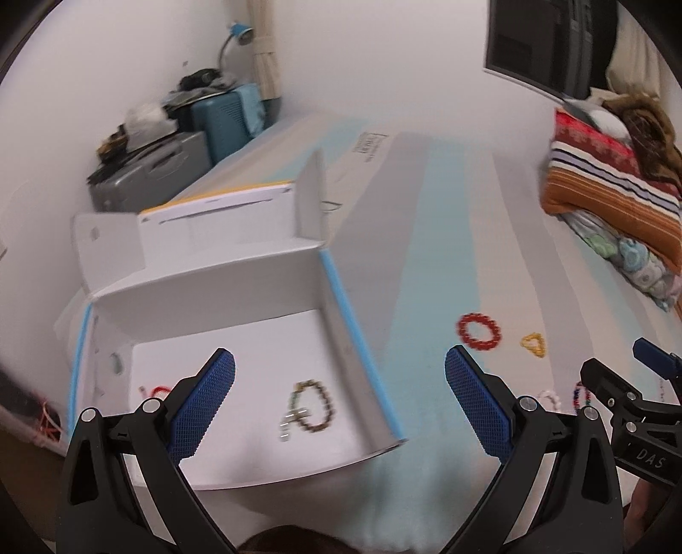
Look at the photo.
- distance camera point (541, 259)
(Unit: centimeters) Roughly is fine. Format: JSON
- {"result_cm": 52}
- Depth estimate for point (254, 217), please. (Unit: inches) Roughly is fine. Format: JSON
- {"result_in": 19}
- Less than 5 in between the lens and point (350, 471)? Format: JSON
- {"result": false}
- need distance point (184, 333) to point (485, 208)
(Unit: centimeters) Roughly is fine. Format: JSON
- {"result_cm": 79}
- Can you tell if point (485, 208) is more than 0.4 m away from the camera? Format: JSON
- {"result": true}
